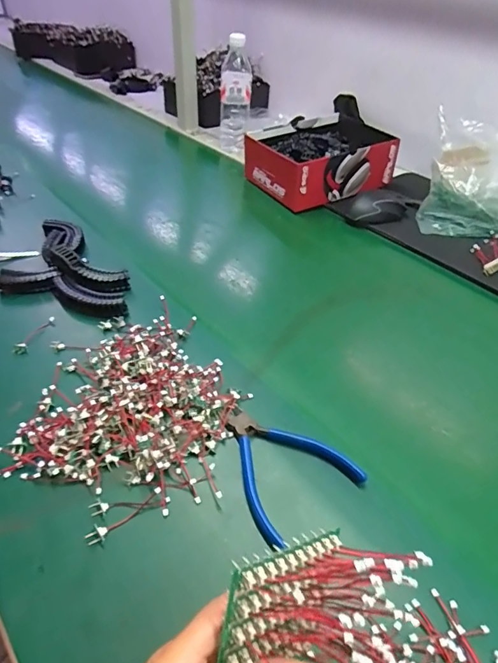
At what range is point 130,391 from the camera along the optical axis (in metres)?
0.44

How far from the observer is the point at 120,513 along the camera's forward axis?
37.7 cm

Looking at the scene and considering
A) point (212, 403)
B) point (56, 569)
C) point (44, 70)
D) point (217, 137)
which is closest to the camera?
point (56, 569)

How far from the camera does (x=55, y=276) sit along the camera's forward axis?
587 mm

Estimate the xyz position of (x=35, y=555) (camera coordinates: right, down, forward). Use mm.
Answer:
(-166, 174, 345)

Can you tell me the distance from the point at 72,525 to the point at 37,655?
86 mm

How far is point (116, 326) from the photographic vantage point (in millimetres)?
541

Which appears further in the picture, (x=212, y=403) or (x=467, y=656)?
(x=212, y=403)

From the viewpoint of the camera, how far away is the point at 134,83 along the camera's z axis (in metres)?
1.48

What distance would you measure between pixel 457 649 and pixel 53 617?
0.28m

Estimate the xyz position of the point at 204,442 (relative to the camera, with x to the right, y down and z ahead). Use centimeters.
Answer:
(-4.2, 10.6, 42.4)

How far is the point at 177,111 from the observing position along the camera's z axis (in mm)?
1191

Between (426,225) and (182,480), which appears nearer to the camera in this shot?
(182,480)

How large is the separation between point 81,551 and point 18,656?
72mm

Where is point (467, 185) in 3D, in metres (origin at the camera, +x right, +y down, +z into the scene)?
(0.381, -0.255, 0.776)

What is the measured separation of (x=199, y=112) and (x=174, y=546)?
42.71 inches

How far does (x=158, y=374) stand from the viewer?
0.46 meters

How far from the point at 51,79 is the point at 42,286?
1.33 meters

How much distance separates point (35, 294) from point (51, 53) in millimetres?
1538

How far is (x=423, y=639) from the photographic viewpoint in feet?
1.02

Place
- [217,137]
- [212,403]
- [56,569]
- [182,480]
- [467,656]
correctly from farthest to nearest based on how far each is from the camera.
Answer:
[217,137] > [212,403] > [182,480] > [56,569] > [467,656]

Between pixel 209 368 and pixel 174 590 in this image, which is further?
pixel 209 368

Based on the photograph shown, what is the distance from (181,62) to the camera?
107.7 centimetres
